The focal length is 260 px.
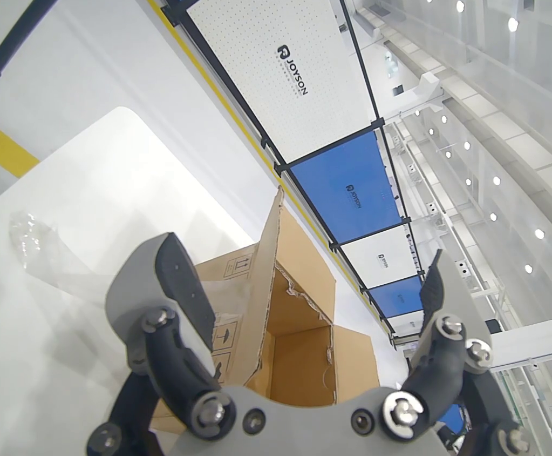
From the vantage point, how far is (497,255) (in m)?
5.69

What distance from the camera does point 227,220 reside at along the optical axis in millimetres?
659

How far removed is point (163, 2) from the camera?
2095 mm

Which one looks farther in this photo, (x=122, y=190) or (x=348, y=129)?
(x=348, y=129)

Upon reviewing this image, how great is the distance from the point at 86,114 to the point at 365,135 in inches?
86.00

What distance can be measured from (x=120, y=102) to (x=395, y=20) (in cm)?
914.2

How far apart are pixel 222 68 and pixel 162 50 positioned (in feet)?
1.76

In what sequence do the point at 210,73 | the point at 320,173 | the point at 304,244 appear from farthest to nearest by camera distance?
1. the point at 320,173
2. the point at 210,73
3. the point at 304,244

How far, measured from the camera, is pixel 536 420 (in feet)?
14.81

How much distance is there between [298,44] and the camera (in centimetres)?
206.6

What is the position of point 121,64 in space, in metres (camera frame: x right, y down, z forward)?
(-0.839, -0.885, 1.481)

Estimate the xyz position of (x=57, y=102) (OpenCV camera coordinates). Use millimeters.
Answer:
(-879, -501, 1107)

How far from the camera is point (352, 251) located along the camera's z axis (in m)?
3.72

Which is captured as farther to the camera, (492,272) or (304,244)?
(492,272)

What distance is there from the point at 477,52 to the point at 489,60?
417mm

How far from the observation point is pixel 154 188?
0.50m

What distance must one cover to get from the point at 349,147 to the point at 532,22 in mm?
4724

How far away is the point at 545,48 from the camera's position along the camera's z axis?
142.75 inches

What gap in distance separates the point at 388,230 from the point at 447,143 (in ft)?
17.51

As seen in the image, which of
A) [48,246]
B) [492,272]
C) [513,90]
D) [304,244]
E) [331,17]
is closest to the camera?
[48,246]

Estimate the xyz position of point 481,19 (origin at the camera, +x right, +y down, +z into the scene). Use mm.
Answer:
(4218, -4390, 4696)

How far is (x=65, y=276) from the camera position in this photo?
32.7 cm
